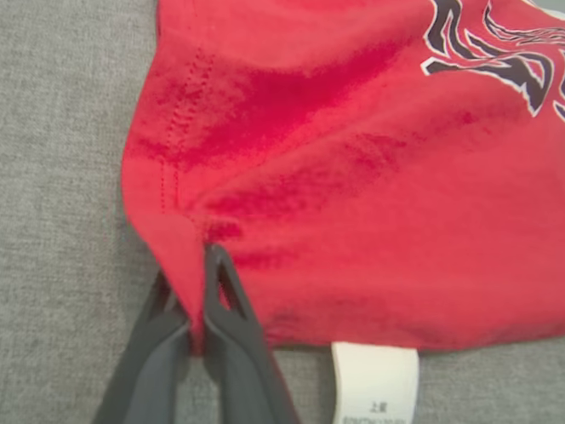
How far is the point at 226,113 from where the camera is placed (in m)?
0.145

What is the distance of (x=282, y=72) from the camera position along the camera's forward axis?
158 millimetres

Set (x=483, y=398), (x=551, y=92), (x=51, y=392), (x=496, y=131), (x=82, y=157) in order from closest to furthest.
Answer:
(x=51, y=392) < (x=82, y=157) < (x=483, y=398) < (x=496, y=131) < (x=551, y=92)

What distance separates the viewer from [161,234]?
10.6cm

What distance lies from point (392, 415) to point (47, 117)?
0.440 ft

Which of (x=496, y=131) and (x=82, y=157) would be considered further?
(x=496, y=131)

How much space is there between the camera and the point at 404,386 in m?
0.121

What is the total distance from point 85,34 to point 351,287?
13.3 cm

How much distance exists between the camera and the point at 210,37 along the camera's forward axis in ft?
0.559

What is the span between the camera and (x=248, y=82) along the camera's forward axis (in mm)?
148

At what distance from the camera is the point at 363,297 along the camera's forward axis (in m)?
0.134

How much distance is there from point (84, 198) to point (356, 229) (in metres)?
0.091

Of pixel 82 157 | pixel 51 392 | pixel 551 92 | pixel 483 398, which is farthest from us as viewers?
pixel 551 92

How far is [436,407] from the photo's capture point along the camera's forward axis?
0.131 m

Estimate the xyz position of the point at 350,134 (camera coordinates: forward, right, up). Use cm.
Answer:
(16.5, 2.4, 2.9)

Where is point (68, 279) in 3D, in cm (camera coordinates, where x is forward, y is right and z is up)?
(9.9, -5.5, -1.8)

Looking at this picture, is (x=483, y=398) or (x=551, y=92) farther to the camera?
(x=551, y=92)

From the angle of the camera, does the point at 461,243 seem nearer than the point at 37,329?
No

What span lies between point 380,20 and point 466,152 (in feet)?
0.245

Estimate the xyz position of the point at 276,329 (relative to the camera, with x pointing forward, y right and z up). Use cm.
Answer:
(11.8, -0.2, -3.3)

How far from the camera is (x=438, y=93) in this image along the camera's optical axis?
0.642 ft

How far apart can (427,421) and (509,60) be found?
0.180 metres

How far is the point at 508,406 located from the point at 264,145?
11.6 centimetres
